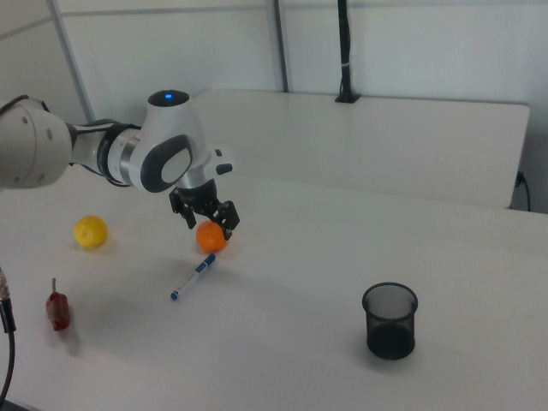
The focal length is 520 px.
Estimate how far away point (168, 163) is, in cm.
85.1
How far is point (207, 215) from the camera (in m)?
1.05
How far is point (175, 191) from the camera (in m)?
1.08
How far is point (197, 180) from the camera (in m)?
0.96
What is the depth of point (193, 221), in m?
1.13
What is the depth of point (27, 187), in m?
0.66
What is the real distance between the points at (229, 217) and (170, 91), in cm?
27.7
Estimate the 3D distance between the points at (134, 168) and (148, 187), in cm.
3.9
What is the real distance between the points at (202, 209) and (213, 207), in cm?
2.5
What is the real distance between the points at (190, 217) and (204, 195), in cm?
13.3
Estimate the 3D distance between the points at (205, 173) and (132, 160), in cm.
16.2
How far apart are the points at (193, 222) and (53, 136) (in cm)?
50.9
